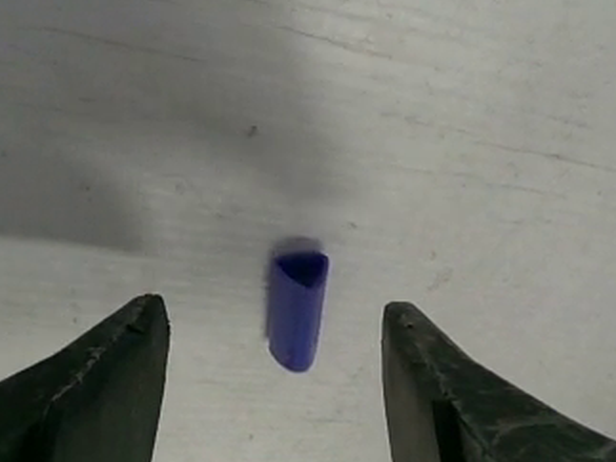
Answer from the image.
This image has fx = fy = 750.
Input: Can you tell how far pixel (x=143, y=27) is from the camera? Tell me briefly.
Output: Looking through the camera, pixel (x=143, y=27) is about 12.9 cm away.
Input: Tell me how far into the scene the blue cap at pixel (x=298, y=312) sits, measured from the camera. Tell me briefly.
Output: The camera is separated from the blue cap at pixel (x=298, y=312) by 17.1 cm.
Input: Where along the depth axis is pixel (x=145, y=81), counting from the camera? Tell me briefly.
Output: Pixel (x=145, y=81) is at a depth of 13.5 cm.
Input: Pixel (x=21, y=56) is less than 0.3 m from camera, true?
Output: yes
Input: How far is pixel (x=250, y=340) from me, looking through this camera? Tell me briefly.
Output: From the lens, pixel (x=250, y=340) is about 18.8 cm away.
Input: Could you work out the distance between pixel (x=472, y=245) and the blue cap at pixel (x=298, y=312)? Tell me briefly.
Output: The real-world distance between pixel (x=472, y=245) and the blue cap at pixel (x=298, y=312) is approximately 4.7 cm.
